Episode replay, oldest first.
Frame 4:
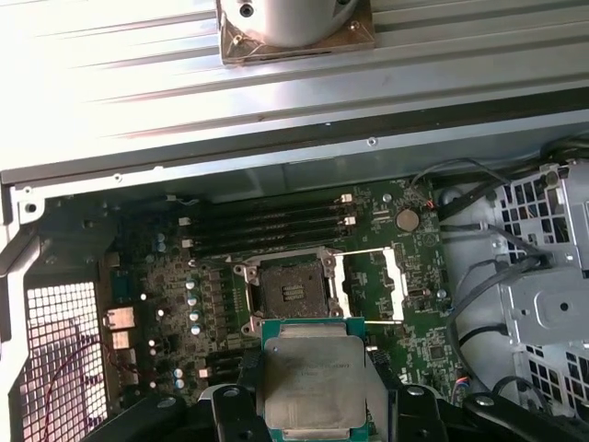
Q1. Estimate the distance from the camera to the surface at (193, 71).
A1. 38.0 cm

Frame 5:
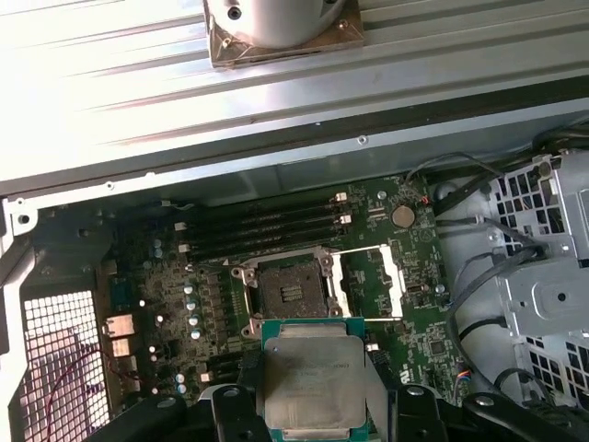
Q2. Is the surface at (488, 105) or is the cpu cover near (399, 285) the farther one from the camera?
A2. the cpu cover near (399, 285)

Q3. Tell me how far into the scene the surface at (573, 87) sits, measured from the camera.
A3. 19.4 cm

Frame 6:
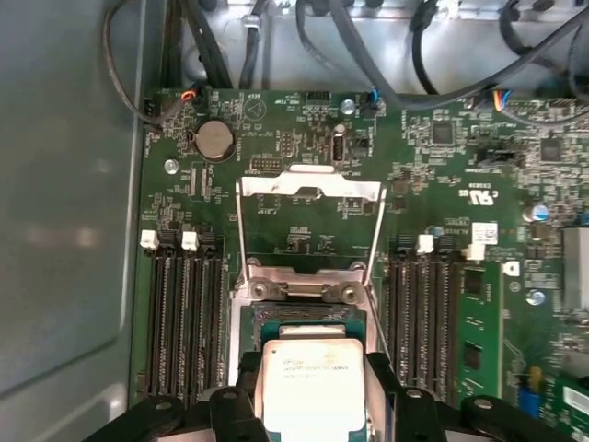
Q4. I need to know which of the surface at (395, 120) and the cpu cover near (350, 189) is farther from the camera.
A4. the surface at (395, 120)

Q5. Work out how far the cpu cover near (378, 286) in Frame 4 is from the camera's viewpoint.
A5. 33.5 cm

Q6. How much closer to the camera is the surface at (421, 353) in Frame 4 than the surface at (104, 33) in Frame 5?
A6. 5.0 cm

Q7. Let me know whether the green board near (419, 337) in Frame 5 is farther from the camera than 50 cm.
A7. no

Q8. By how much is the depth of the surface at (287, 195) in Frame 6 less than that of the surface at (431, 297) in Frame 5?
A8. 13.8 cm

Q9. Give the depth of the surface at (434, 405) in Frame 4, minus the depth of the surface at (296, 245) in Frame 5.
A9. -23.6 cm

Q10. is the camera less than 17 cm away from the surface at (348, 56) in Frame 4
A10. no

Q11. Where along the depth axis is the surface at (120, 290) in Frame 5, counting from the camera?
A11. 33.4 cm

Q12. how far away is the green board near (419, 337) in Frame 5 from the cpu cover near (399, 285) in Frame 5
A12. 5.1 cm

